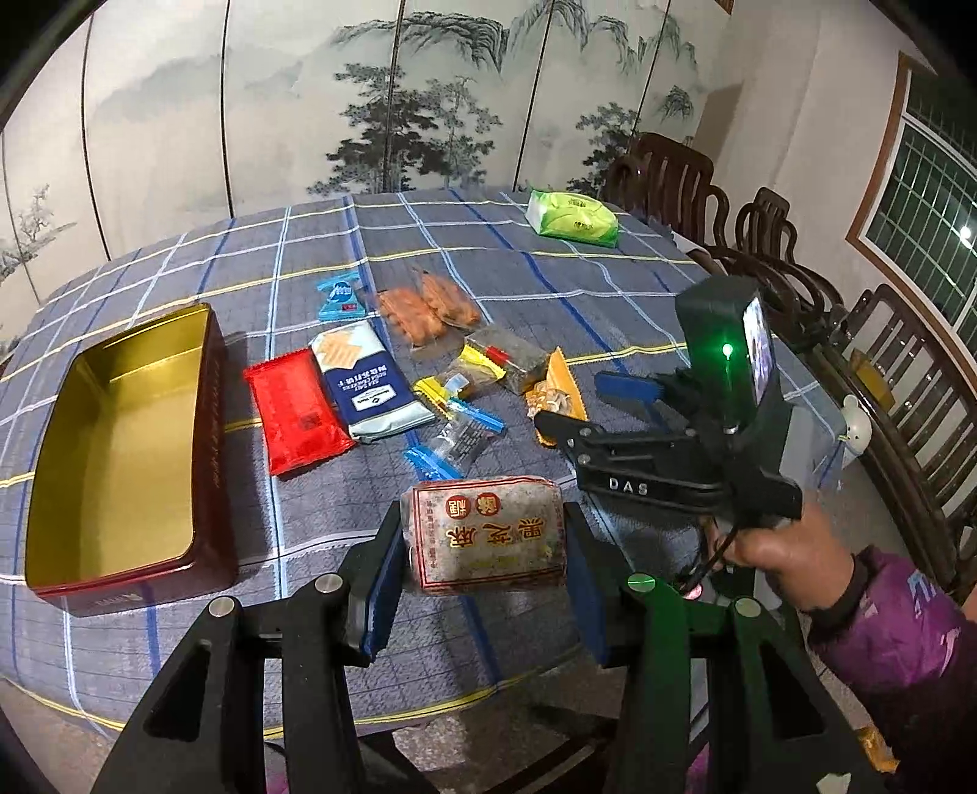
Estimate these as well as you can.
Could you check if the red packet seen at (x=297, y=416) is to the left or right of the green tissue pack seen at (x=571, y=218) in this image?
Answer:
left
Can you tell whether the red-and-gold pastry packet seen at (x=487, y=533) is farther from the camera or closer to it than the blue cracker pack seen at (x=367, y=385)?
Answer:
closer
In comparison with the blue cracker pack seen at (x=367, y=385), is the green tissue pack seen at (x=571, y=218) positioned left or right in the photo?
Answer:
right
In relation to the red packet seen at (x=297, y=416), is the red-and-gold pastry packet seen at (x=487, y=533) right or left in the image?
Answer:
right
